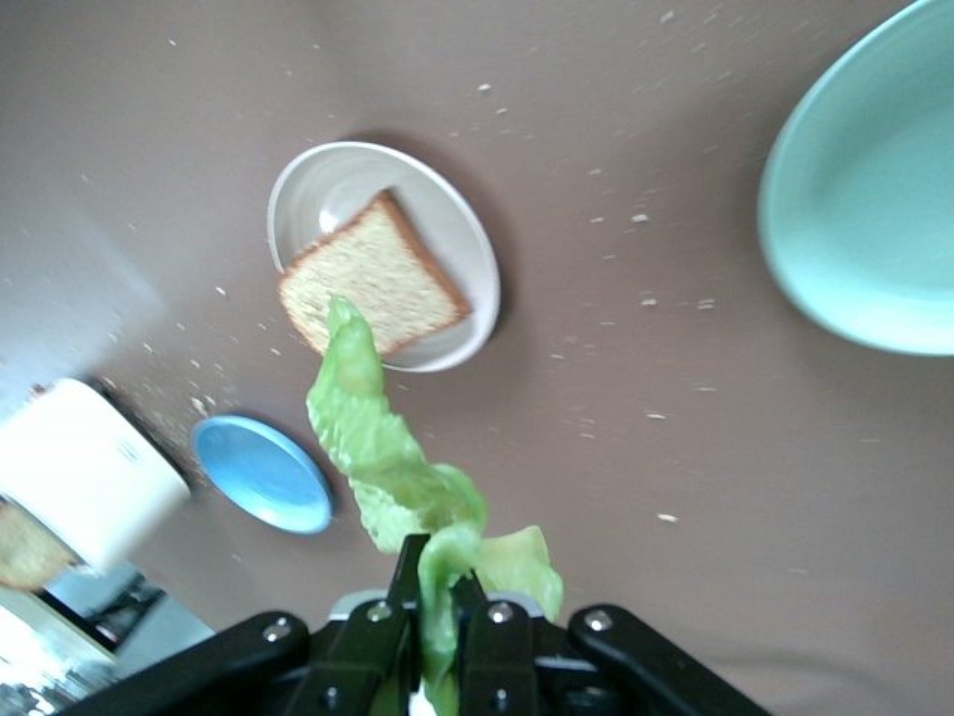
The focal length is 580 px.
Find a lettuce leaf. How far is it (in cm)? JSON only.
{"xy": [406, 495], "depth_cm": 14.4}
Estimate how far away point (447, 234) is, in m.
0.435
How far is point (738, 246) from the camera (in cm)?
36.6
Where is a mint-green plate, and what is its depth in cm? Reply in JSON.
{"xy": [856, 202], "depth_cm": 32.1}
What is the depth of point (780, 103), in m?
0.312
